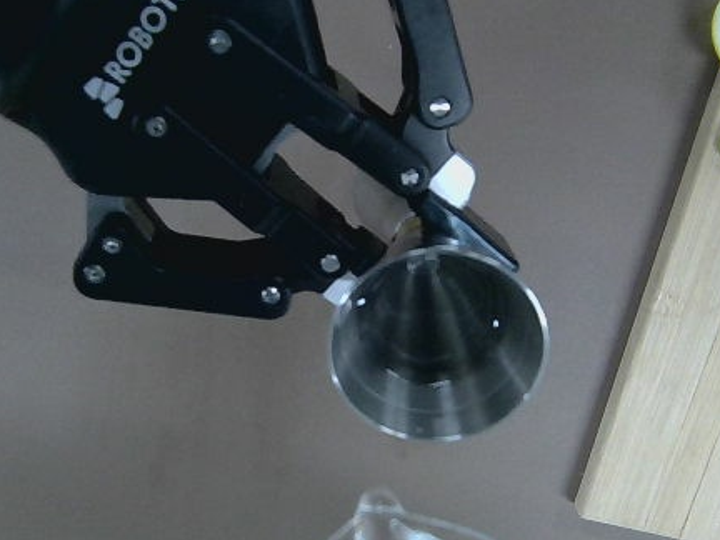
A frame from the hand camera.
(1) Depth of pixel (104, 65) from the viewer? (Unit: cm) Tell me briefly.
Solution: Maybe 18.8 centimetres.
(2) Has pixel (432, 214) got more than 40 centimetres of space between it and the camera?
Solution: no
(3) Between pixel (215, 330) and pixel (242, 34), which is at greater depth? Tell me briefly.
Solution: Pixel (215, 330) is deeper.
